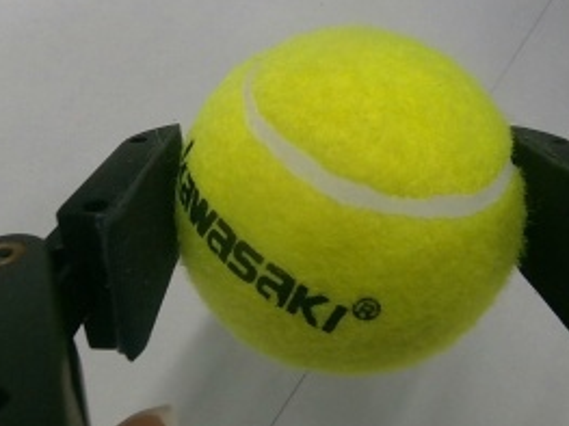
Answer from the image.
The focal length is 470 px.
Teleop here, how wide is the tennis ball @ (351, 204) so I can set the jaws (centimetres)? Number only. Answer: 7.0
